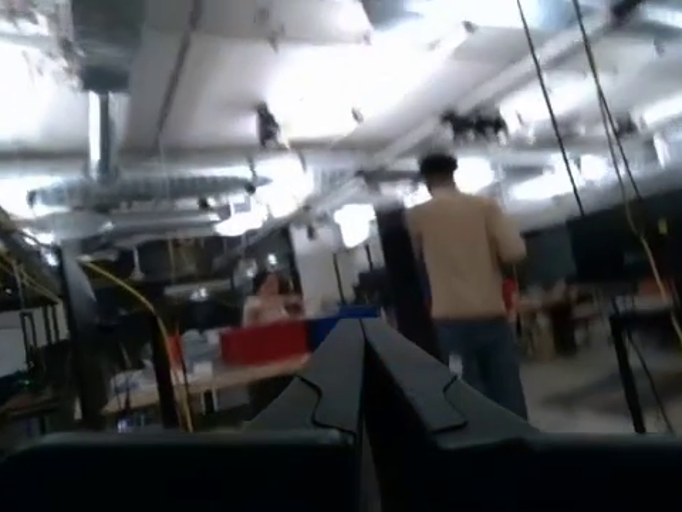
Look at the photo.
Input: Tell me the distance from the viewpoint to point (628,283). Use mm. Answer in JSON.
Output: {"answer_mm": 2284}
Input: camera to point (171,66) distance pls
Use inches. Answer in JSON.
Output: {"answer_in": 117.4}
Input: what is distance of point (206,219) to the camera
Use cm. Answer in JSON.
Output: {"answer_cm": 497.6}
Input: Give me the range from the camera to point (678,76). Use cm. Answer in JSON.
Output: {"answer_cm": 404.1}
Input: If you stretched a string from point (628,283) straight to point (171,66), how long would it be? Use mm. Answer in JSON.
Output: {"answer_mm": 2941}
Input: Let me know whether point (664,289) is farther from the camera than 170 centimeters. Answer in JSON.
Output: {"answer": true}
